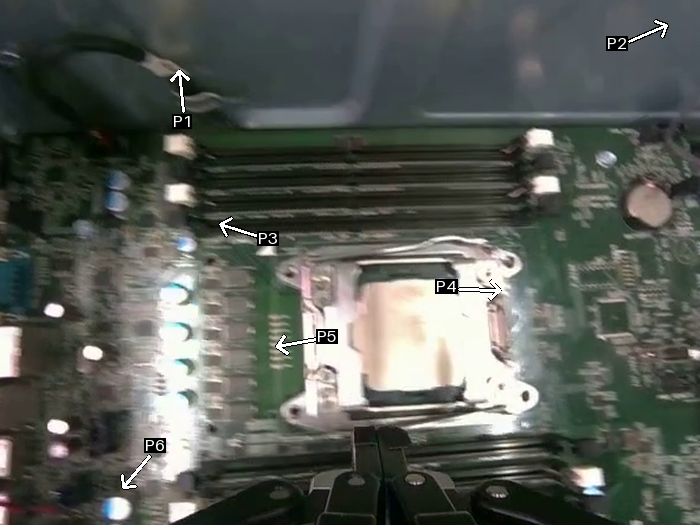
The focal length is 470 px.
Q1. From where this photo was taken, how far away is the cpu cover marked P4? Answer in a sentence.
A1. As far as I can tell, the cpu cover marked P4 is 19.5 cm from the camera.

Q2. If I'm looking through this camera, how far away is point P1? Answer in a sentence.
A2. The camera's distance to point P1 comes out to 16.6 cm.

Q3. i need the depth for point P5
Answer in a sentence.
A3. The distance between the lens and point P5 is 18.8 cm.

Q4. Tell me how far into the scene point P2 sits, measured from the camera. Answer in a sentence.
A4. The distance between the lens and point P2 is 15.2 cm.

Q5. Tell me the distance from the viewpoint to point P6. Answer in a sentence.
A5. Seen from the camera, point P6 lies at a depth of 17.3 cm.

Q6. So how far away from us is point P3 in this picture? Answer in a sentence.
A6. The camera's distance to point P3 comes out to 19.2 cm.

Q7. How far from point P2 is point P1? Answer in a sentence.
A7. The 3D distance between point P1 and point P2 comes to 16.4 cm.

